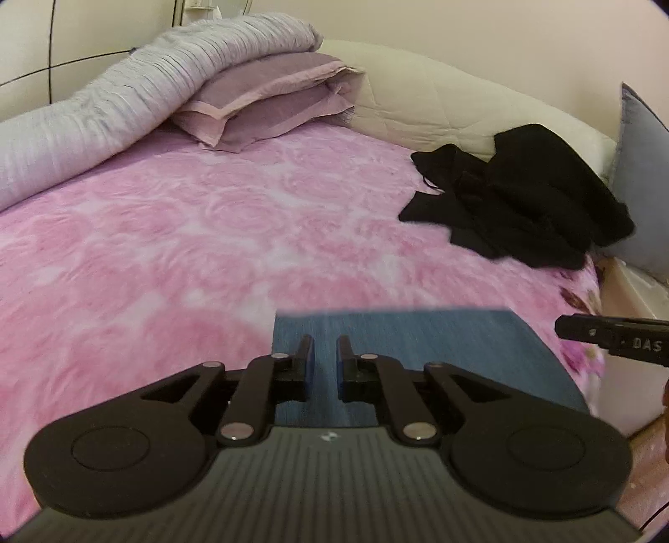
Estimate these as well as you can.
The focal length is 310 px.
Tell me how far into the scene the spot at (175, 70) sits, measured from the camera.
~46.1 cm
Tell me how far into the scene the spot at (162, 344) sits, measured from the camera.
~23.1 cm
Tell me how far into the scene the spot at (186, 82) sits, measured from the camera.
~48.3 cm
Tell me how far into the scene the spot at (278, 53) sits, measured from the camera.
~60.9 cm
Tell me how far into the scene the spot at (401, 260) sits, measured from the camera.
~37.2 cm
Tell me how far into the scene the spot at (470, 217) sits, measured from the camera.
~44.7 cm
